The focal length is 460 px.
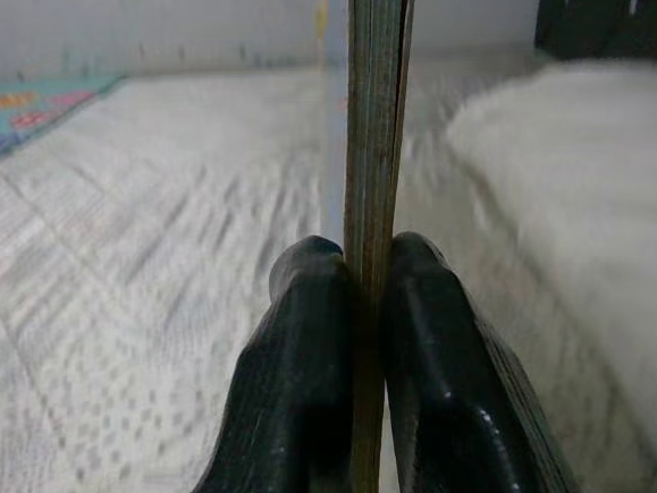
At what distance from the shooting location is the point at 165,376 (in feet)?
1.305

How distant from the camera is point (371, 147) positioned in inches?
3.04

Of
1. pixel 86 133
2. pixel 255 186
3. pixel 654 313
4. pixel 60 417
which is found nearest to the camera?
pixel 654 313

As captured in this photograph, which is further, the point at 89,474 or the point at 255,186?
the point at 255,186

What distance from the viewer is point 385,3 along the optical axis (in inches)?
2.75

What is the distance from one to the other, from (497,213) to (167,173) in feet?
1.744

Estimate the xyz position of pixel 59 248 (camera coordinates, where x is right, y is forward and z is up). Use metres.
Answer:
(-0.351, 0.593, -0.003)

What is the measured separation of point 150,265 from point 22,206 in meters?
0.328

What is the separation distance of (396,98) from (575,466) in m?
0.335

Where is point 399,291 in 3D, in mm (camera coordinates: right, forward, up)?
(12, 77, -8)

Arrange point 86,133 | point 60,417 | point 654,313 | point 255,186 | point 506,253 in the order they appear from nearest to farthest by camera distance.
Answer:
point 654,313 < point 60,417 < point 506,253 < point 255,186 < point 86,133

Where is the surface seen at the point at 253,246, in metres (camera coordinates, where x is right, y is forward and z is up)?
(-0.093, 0.565, 0.000)

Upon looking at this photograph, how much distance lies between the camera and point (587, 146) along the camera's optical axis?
416 mm

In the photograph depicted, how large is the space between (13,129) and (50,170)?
350 mm

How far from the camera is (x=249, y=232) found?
59.2 centimetres

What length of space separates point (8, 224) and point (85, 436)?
452 millimetres

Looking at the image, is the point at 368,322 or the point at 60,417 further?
the point at 60,417

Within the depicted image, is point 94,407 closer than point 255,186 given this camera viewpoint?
Yes

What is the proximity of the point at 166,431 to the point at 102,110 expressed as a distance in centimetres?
104.3

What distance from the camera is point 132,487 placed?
0.319 m

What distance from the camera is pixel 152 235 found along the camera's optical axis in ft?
1.987

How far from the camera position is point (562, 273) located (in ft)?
1.226

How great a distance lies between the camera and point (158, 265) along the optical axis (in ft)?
1.780
